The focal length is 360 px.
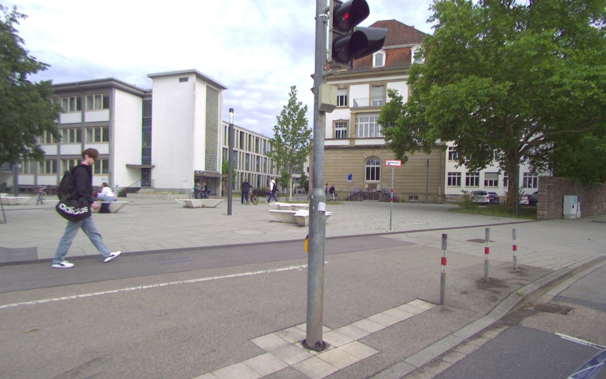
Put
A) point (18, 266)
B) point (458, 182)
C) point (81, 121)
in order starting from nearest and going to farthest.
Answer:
point (18, 266)
point (81, 121)
point (458, 182)

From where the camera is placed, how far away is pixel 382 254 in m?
8.08

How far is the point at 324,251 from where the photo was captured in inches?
317

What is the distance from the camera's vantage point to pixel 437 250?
349 inches

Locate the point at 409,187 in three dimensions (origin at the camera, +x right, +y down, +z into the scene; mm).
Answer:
(11261, -165, 39382)

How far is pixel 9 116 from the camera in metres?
11.1

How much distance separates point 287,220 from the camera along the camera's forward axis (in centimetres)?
1333

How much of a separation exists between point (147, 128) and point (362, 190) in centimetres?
2437

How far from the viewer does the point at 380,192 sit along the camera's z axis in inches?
1534

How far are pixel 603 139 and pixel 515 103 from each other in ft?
93.0

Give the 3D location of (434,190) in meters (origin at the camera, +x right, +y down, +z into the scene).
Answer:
(13.81, 0.12, 39.08)

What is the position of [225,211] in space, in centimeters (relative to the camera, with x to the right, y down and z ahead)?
(-361, 96, 1668)

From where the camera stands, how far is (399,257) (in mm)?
7769

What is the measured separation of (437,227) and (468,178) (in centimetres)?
4816

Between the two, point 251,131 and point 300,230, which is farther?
point 251,131

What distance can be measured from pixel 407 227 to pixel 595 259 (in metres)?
5.47

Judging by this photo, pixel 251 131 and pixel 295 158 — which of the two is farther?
pixel 251 131

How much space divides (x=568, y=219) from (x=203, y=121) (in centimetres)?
3319

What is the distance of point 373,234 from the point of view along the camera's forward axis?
10.9m

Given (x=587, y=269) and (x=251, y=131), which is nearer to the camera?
(x=587, y=269)

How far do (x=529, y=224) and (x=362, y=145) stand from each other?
2528 centimetres

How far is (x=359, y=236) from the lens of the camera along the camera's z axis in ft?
34.4

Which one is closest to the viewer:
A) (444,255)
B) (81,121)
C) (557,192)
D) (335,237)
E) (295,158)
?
(444,255)
